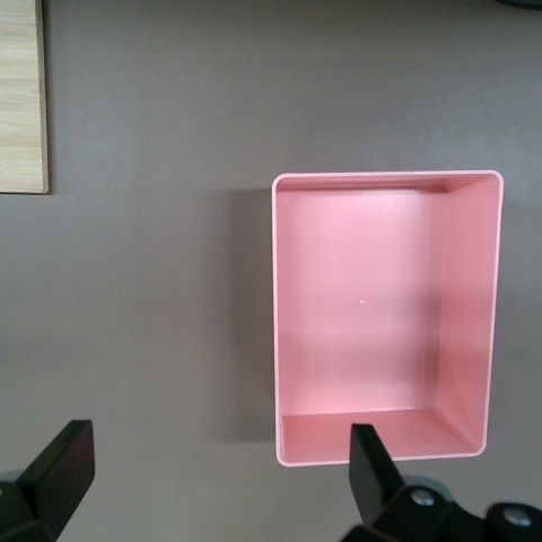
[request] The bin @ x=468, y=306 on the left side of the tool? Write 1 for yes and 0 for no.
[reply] 0
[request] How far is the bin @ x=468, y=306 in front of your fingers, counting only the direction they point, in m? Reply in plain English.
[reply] The gripper's remaining advance to be level with the bin @ x=468, y=306 is 0.353 m.
